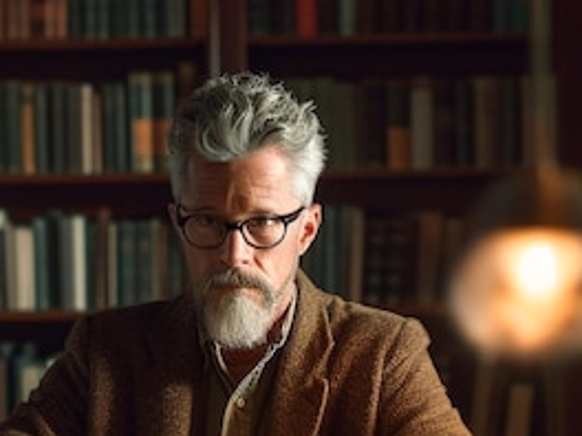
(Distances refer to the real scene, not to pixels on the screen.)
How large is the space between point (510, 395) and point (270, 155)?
169 cm

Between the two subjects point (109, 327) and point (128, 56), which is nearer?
point (109, 327)

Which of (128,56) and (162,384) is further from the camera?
(128,56)

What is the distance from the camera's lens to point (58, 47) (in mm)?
3640

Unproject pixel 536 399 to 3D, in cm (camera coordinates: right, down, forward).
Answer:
(61, 45, 365)

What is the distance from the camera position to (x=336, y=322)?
2220 millimetres

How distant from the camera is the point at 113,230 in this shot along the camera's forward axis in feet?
12.0

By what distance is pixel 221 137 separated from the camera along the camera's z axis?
213cm

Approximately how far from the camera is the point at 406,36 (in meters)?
3.64

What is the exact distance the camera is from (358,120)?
368 centimetres

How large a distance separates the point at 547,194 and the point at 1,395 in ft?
8.81

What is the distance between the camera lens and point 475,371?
364 centimetres

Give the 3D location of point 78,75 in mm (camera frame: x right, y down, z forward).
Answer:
(-568, -379, 3895)

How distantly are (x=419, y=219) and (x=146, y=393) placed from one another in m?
1.62

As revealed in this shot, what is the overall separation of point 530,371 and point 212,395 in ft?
5.17

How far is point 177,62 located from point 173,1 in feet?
0.73

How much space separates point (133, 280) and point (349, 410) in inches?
64.3

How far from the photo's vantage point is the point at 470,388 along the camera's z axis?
3646 mm

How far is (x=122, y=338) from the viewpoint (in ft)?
7.39

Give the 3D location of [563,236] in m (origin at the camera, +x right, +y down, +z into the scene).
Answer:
(0.22, 0.02, 1.19)

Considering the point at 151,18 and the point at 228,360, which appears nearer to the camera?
the point at 228,360
